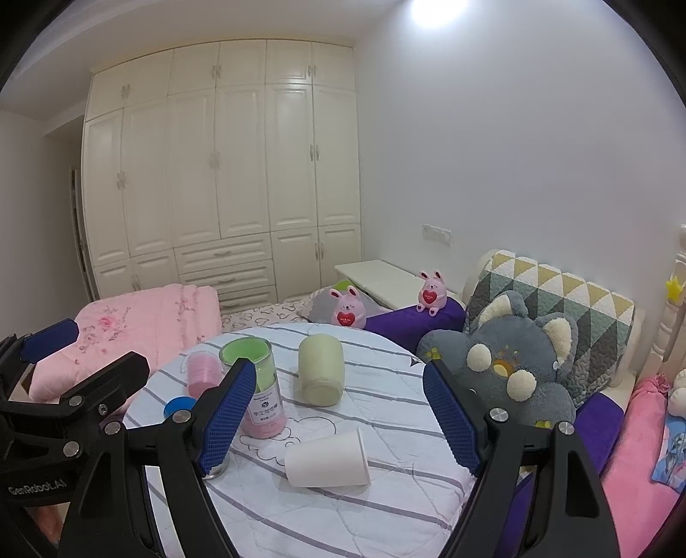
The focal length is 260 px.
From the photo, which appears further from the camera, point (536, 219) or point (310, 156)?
point (310, 156)

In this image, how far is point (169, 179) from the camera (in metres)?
1.539

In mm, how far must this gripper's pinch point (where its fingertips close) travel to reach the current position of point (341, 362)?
284

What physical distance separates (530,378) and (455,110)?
4.196ft

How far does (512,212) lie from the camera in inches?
36.61

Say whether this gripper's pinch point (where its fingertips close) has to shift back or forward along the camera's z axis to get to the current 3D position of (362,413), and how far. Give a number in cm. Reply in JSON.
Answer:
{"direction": "forward", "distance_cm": 23.2}

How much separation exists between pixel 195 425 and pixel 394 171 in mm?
1873

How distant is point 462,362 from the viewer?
791 millimetres

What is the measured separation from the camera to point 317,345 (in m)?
0.417

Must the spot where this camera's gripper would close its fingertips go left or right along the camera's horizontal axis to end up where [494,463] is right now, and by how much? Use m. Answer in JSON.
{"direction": "right", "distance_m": 0.043}

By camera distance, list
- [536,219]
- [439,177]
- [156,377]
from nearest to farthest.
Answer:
1. [156,377]
2. [536,219]
3. [439,177]

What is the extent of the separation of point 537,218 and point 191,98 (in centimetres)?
232.3

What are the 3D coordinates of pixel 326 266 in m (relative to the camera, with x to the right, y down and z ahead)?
(-0.109, -0.243, 2.288)

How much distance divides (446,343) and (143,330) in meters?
1.214

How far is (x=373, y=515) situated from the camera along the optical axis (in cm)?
20.6

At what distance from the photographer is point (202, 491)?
4.6 centimetres

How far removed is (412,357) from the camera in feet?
1.593

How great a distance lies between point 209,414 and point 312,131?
222.5 centimetres

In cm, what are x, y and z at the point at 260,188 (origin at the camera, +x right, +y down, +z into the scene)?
(-59.7, -81.4, 185.8)

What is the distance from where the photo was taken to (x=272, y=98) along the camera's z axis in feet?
5.265

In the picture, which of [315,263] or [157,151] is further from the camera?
[315,263]

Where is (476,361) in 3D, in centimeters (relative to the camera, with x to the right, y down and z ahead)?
(43.6, 21.2, 74.1)

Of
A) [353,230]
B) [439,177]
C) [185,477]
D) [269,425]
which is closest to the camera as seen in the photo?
[185,477]

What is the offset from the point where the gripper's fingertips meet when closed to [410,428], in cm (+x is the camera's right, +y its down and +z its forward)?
(9.8, 14.8, 19.5)

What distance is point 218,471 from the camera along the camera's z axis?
0.248 metres

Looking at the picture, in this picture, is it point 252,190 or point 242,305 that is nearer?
point 252,190

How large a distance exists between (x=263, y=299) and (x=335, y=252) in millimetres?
734
